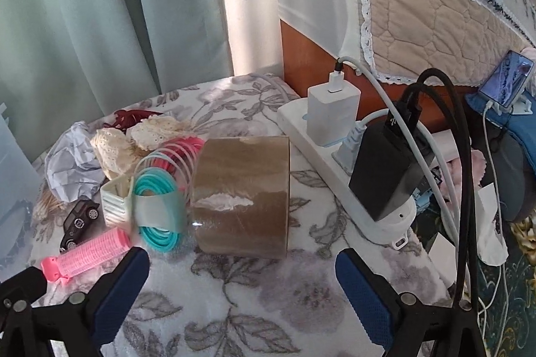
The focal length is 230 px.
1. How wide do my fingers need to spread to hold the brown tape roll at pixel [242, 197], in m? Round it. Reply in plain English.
The width across the brown tape roll at pixel [242, 197] works out to 0.06 m.
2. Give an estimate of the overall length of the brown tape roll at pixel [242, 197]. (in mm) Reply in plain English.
The actual length of the brown tape roll at pixel [242, 197] is close to 79 mm.
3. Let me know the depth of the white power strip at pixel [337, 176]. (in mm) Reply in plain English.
Along the camera's viewing axis, the white power strip at pixel [337, 176] is 191 mm out.
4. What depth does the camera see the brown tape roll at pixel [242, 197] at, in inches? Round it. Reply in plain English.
The camera sees the brown tape roll at pixel [242, 197] at a depth of 5 in.
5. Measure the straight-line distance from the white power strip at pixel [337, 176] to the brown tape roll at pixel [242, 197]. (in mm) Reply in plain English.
The straight-line distance between the white power strip at pixel [337, 176] and the brown tape roll at pixel [242, 197] is 104 mm.
